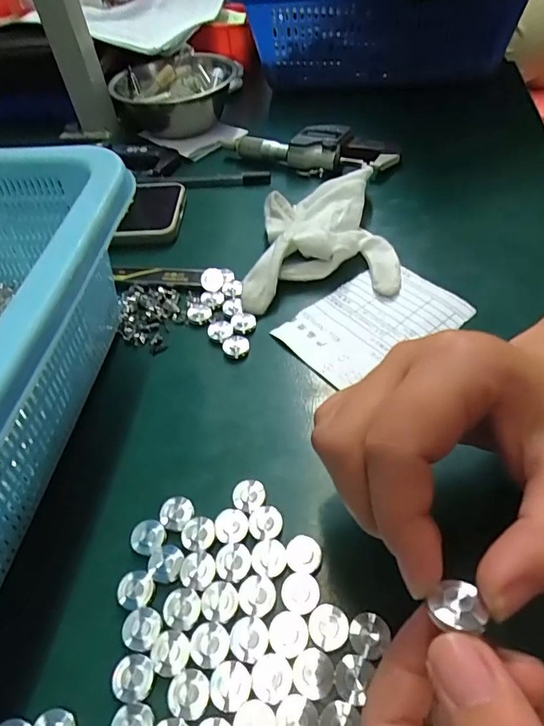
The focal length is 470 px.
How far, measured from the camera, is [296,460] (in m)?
0.229

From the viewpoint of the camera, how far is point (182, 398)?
0.869 ft

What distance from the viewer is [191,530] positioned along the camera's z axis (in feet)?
0.684

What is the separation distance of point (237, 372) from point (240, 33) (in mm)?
495

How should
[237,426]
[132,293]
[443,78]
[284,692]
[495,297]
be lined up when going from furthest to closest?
1. [443,78]
2. [132,293]
3. [495,297]
4. [237,426]
5. [284,692]

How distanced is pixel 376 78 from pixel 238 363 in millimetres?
411

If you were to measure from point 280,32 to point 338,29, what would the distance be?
62 mm

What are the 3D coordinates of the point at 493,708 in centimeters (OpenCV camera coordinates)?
(4.9, 7.6, 10.3)

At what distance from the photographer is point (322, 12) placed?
1.502ft

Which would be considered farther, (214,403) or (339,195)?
(339,195)

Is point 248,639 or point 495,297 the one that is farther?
point 495,297

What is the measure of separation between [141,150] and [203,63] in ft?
0.464

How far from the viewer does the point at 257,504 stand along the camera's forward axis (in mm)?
214

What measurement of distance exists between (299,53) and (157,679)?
55.5cm

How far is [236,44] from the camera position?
0.578m

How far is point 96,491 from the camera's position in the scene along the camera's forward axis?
0.832 ft

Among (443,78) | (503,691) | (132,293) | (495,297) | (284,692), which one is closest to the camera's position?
(503,691)

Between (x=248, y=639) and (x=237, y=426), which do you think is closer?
(x=248, y=639)

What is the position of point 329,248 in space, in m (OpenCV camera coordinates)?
(0.037, -0.074, 0.304)

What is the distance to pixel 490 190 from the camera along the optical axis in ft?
1.211

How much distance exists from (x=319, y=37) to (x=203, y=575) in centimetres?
51.6

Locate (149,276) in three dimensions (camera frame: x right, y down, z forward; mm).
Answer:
(-87, -61, 330)

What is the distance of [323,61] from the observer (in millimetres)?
499
